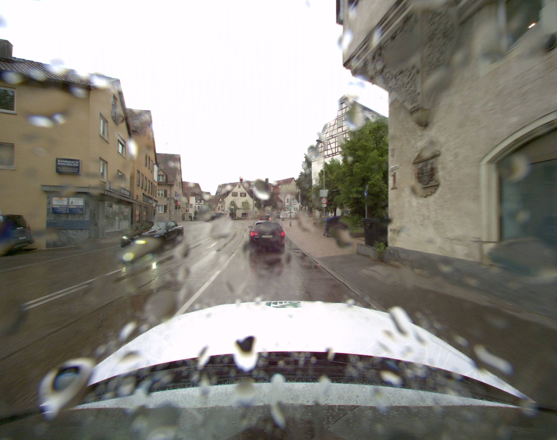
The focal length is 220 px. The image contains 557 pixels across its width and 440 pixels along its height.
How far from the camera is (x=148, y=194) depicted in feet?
91.6

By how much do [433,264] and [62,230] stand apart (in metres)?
16.7

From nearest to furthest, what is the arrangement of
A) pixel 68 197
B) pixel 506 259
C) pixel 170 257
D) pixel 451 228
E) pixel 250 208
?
1. pixel 506 259
2. pixel 451 228
3. pixel 170 257
4. pixel 68 197
5. pixel 250 208

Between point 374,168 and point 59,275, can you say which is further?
point 374,168

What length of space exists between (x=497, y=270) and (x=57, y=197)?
17806 mm

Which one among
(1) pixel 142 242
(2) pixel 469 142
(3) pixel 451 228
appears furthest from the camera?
(1) pixel 142 242

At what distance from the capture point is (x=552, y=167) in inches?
139

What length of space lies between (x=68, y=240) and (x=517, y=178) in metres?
17.9

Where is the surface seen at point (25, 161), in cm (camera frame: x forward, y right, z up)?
(1148, -1316, 298)

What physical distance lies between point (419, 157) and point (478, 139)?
1.41m

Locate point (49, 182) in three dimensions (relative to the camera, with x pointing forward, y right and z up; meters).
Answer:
(11.78, -12.22, 1.95)

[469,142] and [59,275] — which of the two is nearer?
[469,142]

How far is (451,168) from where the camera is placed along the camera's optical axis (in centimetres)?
465

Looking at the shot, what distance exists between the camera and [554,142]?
10.4ft

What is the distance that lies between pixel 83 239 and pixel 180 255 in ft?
23.8

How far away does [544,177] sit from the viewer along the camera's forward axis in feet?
11.9

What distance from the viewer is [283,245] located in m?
10.1

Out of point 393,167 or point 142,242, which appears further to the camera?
point 142,242

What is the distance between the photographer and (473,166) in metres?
4.21

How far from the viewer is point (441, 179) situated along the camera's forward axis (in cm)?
490

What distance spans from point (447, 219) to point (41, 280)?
10.0 meters

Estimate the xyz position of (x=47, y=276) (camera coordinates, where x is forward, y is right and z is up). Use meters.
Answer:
(6.12, -6.38, -1.55)

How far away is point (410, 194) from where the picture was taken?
5.86 metres
